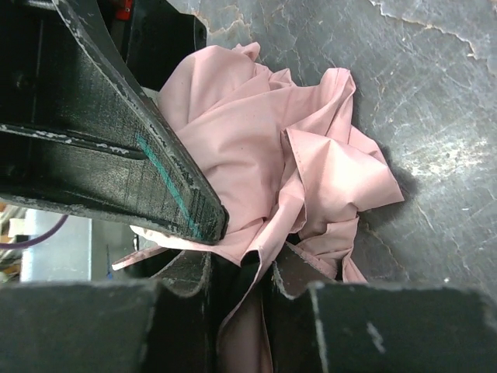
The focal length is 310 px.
<question>Where does the pink fabric at (275,144) sit laterally compared with the fingertips in centimetres?</question>
<answer>1.4 centimetres to the right, approximately.</answer>
<question>How much more forward travel do the fingers need to be level with the pink fabric at (275,144) in centimetres?</question>
<answer>The pink fabric at (275,144) is 1.4 centimetres ahead.</answer>
